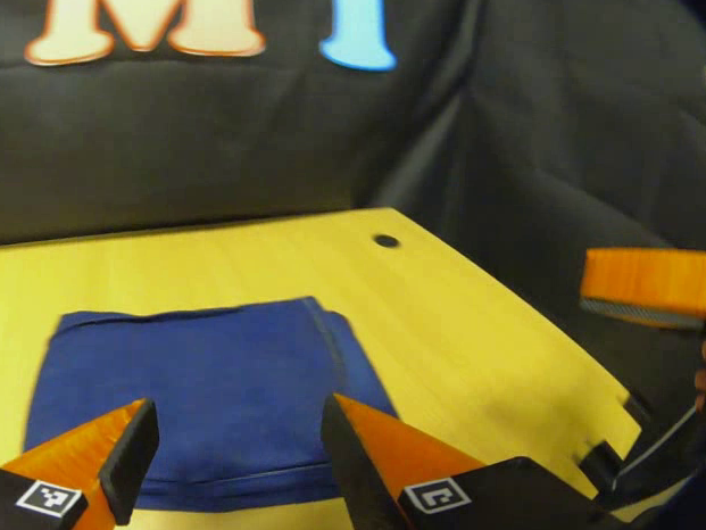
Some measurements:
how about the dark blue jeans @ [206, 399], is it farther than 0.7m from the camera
no
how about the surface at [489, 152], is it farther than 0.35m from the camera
yes
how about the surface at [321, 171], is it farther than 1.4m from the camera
no
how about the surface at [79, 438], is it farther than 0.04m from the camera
yes
